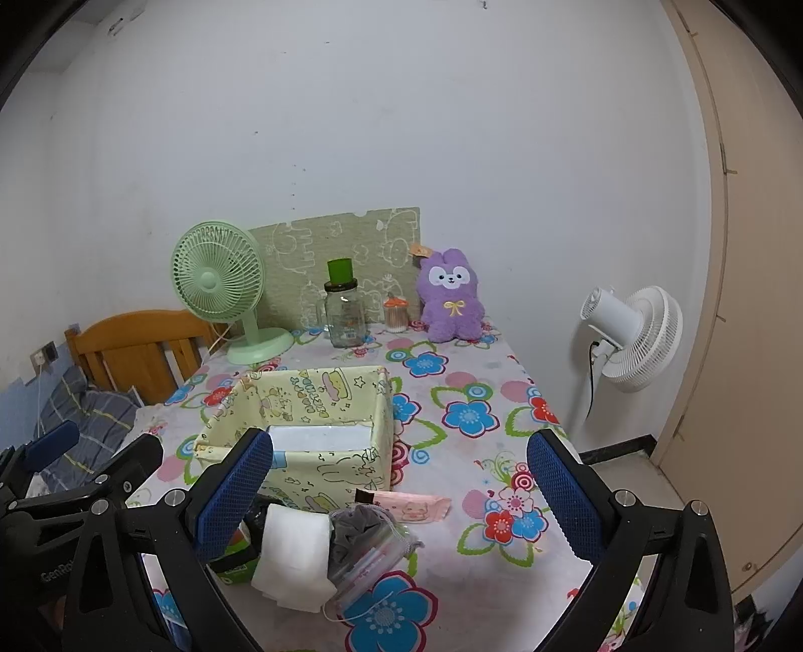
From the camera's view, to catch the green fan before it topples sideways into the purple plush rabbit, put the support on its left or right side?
Right
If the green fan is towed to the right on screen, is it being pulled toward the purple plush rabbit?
Yes
